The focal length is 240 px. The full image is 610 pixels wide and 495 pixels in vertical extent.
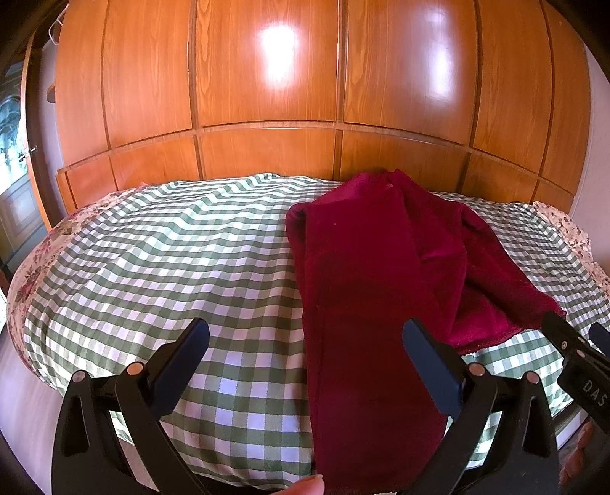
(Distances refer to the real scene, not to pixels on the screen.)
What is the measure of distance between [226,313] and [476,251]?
0.389m

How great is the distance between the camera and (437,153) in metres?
0.523

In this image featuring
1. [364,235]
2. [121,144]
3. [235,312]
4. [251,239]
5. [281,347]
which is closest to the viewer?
[281,347]

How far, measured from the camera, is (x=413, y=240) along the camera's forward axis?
30.7 cm

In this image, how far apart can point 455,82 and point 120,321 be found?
0.824 m

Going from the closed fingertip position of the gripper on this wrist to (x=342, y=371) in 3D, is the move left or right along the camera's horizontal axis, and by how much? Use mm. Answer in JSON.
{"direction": "right", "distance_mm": 28}

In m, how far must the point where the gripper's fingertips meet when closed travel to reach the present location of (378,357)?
0.082

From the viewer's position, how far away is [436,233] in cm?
32.0

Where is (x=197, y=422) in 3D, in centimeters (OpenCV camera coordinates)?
(-8.6, 13.3, 13.8)

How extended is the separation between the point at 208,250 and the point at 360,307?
9.16 inches

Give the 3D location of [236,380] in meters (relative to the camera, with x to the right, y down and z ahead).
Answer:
(-0.058, 0.106, 0.174)

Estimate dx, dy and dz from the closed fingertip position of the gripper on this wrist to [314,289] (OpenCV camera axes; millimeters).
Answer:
(9, -3, 94)

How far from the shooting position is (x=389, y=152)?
0.558m

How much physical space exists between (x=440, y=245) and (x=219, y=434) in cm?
34.8

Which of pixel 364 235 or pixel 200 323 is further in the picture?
pixel 364 235

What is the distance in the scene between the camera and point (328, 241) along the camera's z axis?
0.291 metres

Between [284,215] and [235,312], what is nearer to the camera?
[235,312]

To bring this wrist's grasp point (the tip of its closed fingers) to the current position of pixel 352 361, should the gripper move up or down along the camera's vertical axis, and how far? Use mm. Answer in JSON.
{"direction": "down", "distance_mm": 46}

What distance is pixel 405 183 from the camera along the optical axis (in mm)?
463

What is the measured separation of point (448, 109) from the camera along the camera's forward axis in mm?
439

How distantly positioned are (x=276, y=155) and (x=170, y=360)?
2.079 ft

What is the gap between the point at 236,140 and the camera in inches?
23.37

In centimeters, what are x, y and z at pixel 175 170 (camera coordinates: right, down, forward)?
(-40.8, -27.3, 62.6)

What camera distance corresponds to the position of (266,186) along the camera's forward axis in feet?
1.690

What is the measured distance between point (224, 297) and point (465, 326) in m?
0.262

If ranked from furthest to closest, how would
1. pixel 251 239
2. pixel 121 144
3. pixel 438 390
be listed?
pixel 121 144
pixel 251 239
pixel 438 390

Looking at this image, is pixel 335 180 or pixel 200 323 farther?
pixel 335 180
